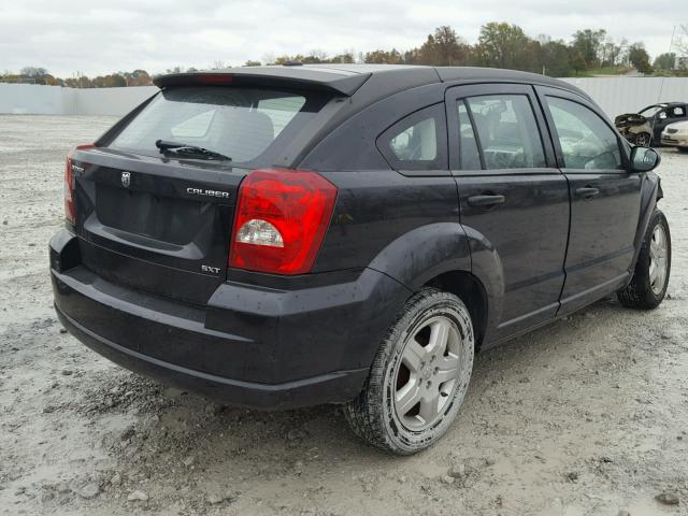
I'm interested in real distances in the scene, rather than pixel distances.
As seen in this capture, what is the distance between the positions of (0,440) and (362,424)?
174 cm

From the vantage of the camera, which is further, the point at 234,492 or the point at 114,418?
the point at 114,418

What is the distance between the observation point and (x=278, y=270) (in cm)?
246

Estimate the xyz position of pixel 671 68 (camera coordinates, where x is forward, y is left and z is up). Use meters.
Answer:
(53.88, -26.29, 15.24)

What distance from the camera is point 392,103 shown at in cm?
287

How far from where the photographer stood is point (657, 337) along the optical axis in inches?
181

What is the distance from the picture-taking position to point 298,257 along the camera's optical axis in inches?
96.7

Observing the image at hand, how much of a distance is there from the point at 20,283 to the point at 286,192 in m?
4.02

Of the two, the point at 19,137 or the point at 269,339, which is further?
the point at 19,137

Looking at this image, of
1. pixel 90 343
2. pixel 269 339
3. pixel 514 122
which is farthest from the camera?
pixel 514 122

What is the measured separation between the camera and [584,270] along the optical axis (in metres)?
4.04

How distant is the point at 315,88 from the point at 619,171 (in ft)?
8.03

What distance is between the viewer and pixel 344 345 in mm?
2598

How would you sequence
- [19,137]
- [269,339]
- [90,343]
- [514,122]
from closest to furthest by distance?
1. [269,339]
2. [90,343]
3. [514,122]
4. [19,137]

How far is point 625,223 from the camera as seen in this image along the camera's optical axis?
4.40 meters

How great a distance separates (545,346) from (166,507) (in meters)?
2.74

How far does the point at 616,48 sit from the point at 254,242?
78.7 meters

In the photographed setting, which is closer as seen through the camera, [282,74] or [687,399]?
[282,74]

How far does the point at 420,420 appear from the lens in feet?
10.2

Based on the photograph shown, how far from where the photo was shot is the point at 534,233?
3.52 meters

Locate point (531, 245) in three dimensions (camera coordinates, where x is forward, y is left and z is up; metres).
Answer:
(3.52, -0.98, 0.06)

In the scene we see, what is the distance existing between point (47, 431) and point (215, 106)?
1768mm

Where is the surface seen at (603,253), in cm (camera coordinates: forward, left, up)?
(420, -163, 3)
